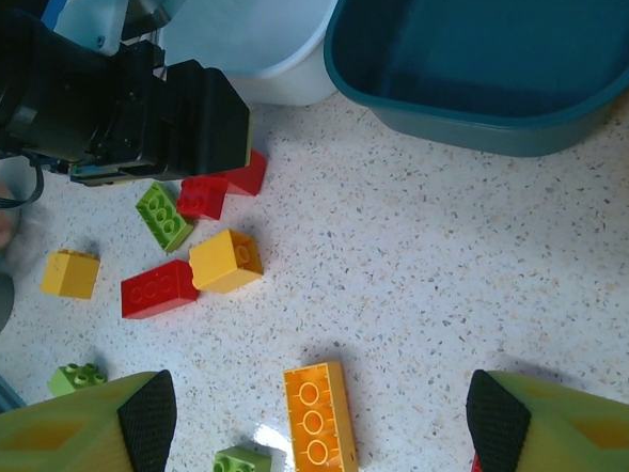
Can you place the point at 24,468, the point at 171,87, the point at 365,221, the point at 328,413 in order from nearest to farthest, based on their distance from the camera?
the point at 24,468
the point at 171,87
the point at 328,413
the point at 365,221

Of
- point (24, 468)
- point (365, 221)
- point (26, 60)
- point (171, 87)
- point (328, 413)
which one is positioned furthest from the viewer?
point (365, 221)

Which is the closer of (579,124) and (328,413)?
(579,124)

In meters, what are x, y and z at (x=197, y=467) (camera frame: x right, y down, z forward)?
(-0.084, 0.166, 0.296)

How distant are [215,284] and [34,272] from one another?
0.28 m

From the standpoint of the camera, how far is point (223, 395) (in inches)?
11.83

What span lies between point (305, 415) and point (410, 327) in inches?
3.19

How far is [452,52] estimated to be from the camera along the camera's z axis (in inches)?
10.94

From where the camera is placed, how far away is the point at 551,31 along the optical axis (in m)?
0.25

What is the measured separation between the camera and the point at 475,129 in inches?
7.88

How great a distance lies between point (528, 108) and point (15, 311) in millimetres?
520

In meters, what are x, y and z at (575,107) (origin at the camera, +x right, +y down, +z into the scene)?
(0.111, -0.055, 0.176)

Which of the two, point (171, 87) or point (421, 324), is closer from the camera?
point (171, 87)

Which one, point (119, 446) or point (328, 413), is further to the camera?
point (328, 413)

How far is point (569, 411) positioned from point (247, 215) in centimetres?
28.2

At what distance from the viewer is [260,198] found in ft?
1.08

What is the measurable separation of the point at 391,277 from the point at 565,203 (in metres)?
0.11

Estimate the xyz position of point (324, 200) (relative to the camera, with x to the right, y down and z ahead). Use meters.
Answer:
(0.007, -0.026, 0.301)

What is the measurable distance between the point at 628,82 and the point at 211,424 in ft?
1.02

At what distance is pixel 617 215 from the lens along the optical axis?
215 mm

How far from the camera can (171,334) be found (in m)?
0.34

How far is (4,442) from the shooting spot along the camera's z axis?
0.06 meters

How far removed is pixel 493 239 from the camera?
24.1cm
